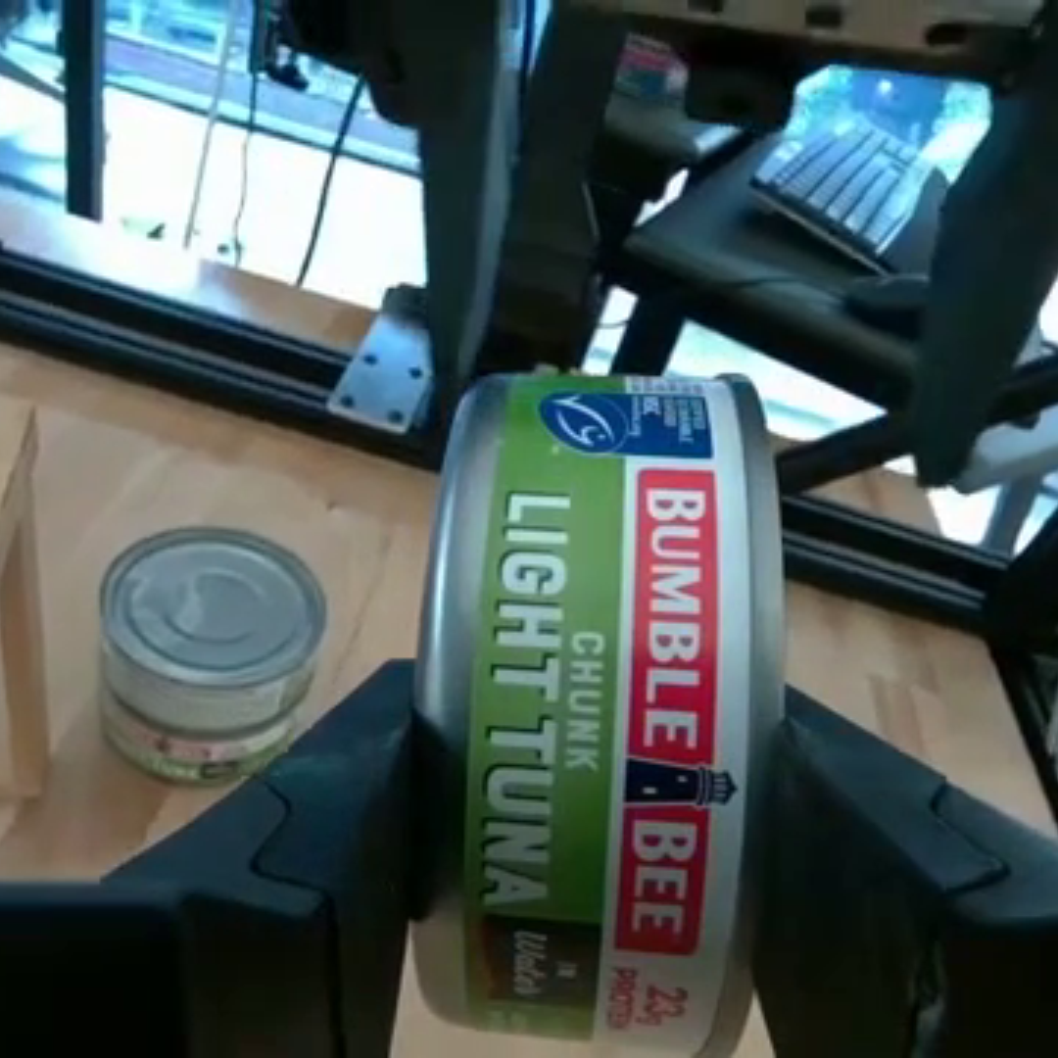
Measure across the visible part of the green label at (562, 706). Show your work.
Physical size ≈ 1.3 cm
Opposite edges: (471, 701), (615, 709)
Apparent size = √((615 - 471)² + (709 - 701)²) = 144 px
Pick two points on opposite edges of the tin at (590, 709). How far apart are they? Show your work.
Physical size ≈ 3.3 cm
Opposite edges: (415, 700), (773, 720)
Apparent size = √((773 - 415)² + (720 - 700)²) = 359 px
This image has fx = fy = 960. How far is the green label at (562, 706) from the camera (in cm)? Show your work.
Distance from the camera = focal length × physical size / apparent size = 960 × 1.3 / 144 = 8.7 cm
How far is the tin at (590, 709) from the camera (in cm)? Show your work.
Distance from the camera = focal length × physical size / apparent size = 960 × 3.3 / 359 = 8.8 cm
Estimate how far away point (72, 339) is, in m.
0.552
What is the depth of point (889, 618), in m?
0.581
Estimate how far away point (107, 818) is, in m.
0.354
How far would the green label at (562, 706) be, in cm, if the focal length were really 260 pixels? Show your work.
Distance from the camera = focal length × physical size / apparent size = 260 × 1.3 / 144 = 2.3 cm
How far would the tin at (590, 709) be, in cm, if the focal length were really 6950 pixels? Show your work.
Distance from the camera = focal length × physical size / apparent size = 6950 × 3.3 / 359 = 63.9 cm
